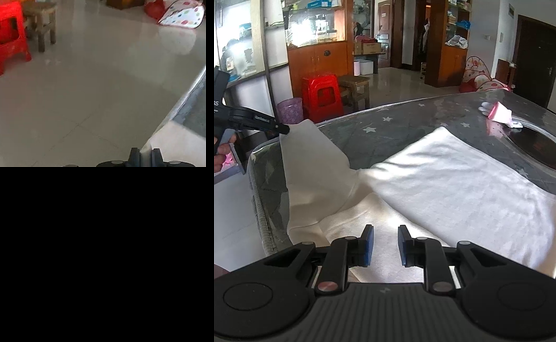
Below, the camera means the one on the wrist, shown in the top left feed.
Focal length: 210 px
### Looking at this photo, what's the depth of the red plastic stool at pixel [1, 35]? Give it in meters.
1.4 m.

### Which object lies further away from the lens, the spot at pixel [164, 45] or the spot at pixel [29, 49]?
The spot at pixel [164, 45].

### What depth does the camera see the spot at pixel [196, 4] at? Give it in meters.
2.7 m.

### Range to the wooden stool at pixel [41, 21]? Give it in meters.
1.7 m.

### Tell me which of the spot at pixel [93, 35] and the spot at pixel [109, 53] is more distant from the lens.
The spot at pixel [93, 35].

